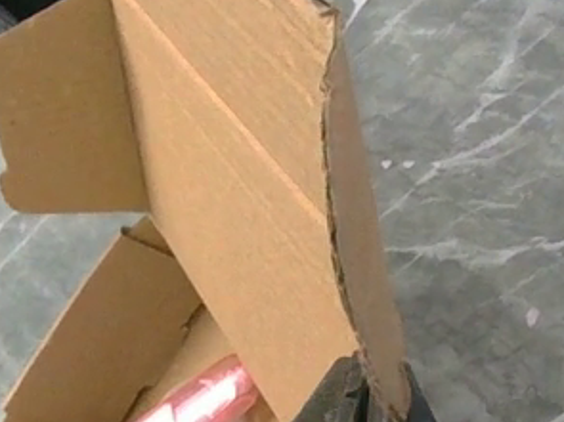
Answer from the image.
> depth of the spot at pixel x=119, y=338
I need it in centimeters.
33.9cm.
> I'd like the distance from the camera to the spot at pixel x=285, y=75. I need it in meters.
0.148m.
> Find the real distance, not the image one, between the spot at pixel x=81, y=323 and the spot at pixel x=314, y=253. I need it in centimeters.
19.1cm.
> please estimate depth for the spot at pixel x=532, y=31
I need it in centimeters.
29.5cm.
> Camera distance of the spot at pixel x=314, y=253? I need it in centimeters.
16.3cm.
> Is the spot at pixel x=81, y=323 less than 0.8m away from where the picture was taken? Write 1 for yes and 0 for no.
1
